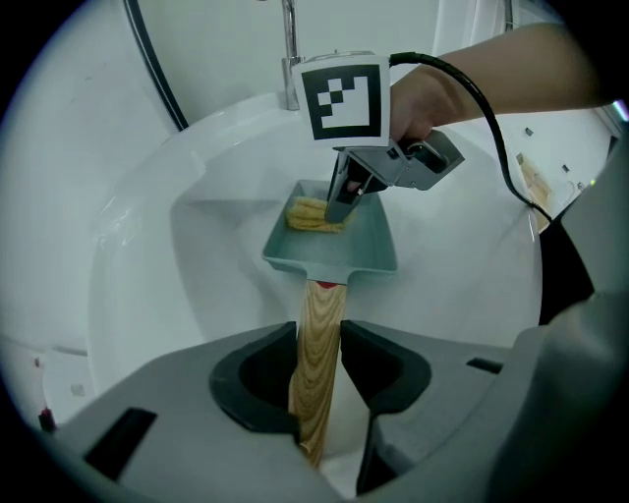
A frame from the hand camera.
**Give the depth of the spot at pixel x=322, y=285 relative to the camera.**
135 mm

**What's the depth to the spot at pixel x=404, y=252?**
231 mm

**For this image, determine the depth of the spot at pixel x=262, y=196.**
266 mm

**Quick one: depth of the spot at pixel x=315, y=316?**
118 mm

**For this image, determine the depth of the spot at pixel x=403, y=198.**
294 mm

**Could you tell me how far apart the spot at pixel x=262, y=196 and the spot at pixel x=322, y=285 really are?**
217 mm

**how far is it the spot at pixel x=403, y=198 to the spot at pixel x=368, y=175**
216 mm

